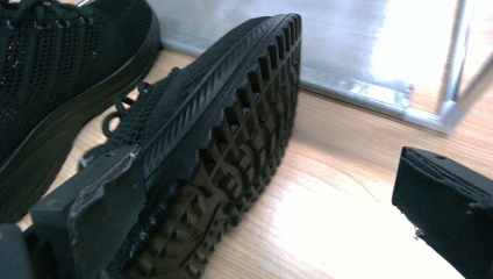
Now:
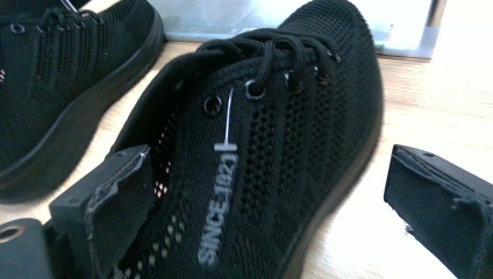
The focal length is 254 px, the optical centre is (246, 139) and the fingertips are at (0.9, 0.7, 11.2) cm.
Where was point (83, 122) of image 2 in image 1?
[55, 142]
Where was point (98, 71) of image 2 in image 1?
[81, 82]
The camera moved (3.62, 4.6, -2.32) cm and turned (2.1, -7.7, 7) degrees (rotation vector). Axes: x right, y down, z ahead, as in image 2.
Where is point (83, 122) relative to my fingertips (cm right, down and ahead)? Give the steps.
Same point in image 1: (55, 142)
Lens distortion: small
With the camera's turn undone = (55, 142) rotated by (-2.1, 7.7, -7) degrees = (105, 170)
Shift in y = 170 - 122 = 48 px
Pixels from centre = 170 - 139 = 31 px
Depth = (focal length * move down - pixels from centre * move ahead) / shift = (254 * 4.6 - 31 * (-2.32)) / 48 = (1168.4 - (-71.92)) / 48 = 1240.32 / 48 = 25.8 cm
Right of the camera = (x - centre x) * depth / focal length = (83 - 246) * 25.8 / 254 = -16.6 cm
Down from the camera = (y - centre y) * depth / focal length = (122 - 139) * 25.8 / 254 = -1.7 cm
From the fingertips = (right, down, depth) - fingertips = (-16.6, -1.7, 25.8) - (0.9, 0.7, 11.2) = (-17.5, -2.4, 14.6) cm
Is that point where the fingertips would close? no
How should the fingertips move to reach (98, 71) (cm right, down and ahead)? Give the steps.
Same point in image 1: (81, 82)
Lens distortion: small
With the camera's turn undone = (81, 82) rotated by (-2.1, 7.7, -7) degrees = (122, 112)
Shift in y = 112 - 71 = 41 px
Pixels from centre = 112 - 139 = -27 px
Depth = (focal length * move down - pixels from centre * move ahead) / shift = (254 * 4.6 - (-27) * (-2.32)) / 41 = (1168.4 - 62.64) / 41 = 1105.76 / 41 = 27.0 cm
Right of the camera = (x - centre x) * depth / focal length = (98 - 246) * 27.0 / 254 = -15.7 cm
Down from the camera = (y - centre y) * depth / focal length = (71 - 139) * 27.0 / 254 = -7.2 cm
From the fingertips = (right, down, depth) - fingertips = (-15.7, -7.2, 27.0) - (0.9, 0.7, 11.2) = (-16.6, -7.9, 15.8) cm
Is that point where the fingertips would close? no
